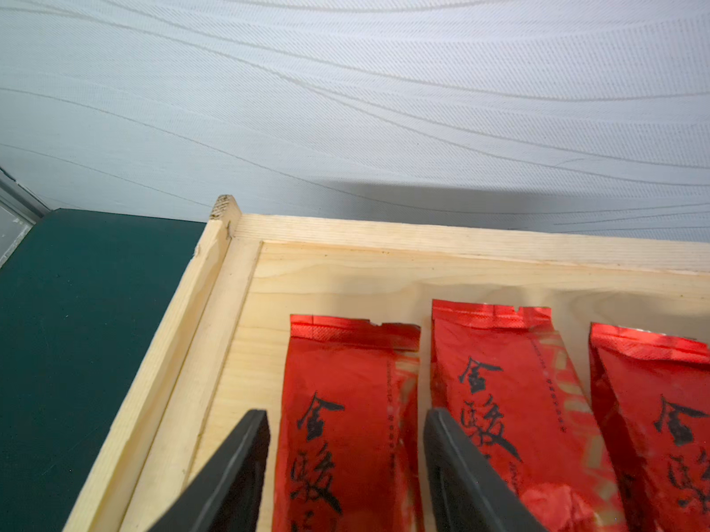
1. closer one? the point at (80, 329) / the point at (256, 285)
the point at (256, 285)
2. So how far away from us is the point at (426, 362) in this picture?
about 143 mm
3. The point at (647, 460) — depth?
about 103 mm
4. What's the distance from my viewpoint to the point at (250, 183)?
about 394 mm
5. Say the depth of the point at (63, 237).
about 463 mm
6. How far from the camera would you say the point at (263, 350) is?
about 145 mm
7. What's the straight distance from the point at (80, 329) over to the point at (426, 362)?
about 470 mm
